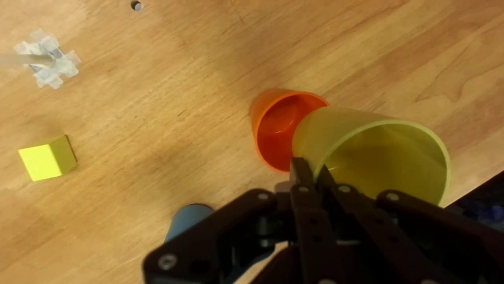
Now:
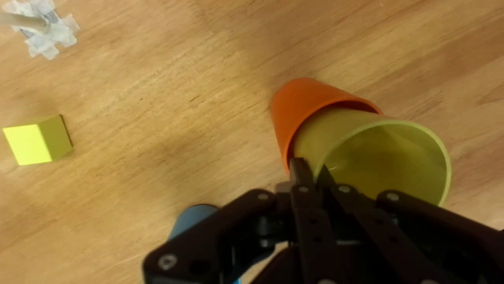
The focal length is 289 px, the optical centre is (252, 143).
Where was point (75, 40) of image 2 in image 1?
[76, 71]
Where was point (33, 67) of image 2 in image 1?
[41, 96]
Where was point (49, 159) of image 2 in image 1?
[59, 174]
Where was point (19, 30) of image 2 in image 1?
[29, 65]
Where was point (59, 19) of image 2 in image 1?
[63, 54]
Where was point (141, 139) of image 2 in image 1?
[137, 151]
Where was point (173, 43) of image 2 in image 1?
[161, 69]
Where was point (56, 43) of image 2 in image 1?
[61, 74]
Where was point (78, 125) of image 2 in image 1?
[81, 142]
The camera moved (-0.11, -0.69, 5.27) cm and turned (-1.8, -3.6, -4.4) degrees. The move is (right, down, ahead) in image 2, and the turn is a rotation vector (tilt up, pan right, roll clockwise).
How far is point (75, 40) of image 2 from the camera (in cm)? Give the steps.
Same point in image 1: (76, 71)
Lens distortion: small
Corrected for the turn = (76, 71) rotated by (1.8, 3.6, 4.4) degrees = (105, 52)
Parallax in x = 105 - 75 = 30 px
Pixels from centre = 105 - 252 = -147 px
Depth = (focal length · move right - pixels from centre · move ahead) / parallax = (289 · (-0.11) - (-147) · 5.27) / 30 = (-31.79 - (-774.69)) / 30 = 742.9 / 30 = 24.8 cm
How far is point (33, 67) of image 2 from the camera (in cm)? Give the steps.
Same point in image 1: (41, 96)
Lens distortion: small
Corrected for the turn = (41, 96) rotated by (1.8, 3.6, 4.4) degrees = (71, 74)
Parallax in x = 71 - 33 = 38 px
Pixels from centre = 71 - 252 = -181 px
Depth = (focal length · move right - pixels from centre · move ahead) / parallax = (289 · (-0.11) - (-181) · 5.27) / 38 = (-31.79 - (-953.87)) / 38 = 922.08 / 38 = 24.3 cm
